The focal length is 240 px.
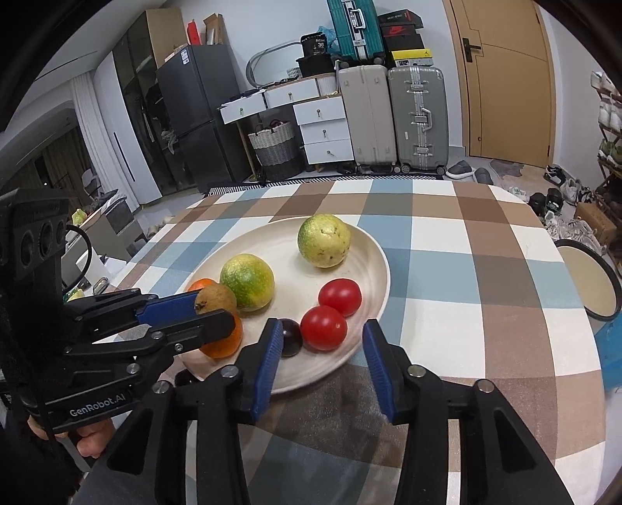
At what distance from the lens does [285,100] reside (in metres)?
1.317

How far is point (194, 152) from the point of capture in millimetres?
1776

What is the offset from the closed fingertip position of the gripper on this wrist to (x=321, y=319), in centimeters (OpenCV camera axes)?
(-0.2, -0.4, 2.1)

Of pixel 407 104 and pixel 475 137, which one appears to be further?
pixel 475 137

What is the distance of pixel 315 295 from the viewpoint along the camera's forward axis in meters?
0.208

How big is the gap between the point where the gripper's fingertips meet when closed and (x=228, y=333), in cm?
6.0

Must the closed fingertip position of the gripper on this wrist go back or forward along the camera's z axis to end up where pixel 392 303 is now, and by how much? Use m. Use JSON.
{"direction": "forward", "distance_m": 0.058}

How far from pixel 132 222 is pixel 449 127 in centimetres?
259.9

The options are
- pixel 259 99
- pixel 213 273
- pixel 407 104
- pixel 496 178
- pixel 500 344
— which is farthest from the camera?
pixel 259 99

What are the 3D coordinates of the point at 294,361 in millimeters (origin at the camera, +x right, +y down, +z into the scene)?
(-21, 67, 163)

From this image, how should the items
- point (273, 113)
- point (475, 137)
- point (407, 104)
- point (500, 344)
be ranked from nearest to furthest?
point (500, 344), point (407, 104), point (475, 137), point (273, 113)

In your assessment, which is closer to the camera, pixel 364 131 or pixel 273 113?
pixel 364 131

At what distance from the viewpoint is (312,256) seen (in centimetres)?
20.7

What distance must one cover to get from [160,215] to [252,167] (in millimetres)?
1195

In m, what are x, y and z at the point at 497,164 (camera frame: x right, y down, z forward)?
(1.401, -0.838, 1.388)

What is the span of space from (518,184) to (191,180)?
289.2cm

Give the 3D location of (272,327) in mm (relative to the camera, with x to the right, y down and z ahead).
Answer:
(-24, 28, 112)

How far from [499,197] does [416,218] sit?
6.17 inches

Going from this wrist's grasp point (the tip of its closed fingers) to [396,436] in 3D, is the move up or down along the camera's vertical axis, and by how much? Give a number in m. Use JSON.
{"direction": "down", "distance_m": 0.064}

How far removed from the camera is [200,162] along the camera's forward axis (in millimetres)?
1847

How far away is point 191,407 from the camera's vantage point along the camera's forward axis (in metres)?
0.064

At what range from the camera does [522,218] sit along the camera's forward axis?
0.228 metres

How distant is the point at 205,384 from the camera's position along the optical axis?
71 millimetres

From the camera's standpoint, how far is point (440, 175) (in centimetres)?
132.5

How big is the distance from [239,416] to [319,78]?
1.702 m

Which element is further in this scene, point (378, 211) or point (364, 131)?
point (364, 131)

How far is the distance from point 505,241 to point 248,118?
2186 mm
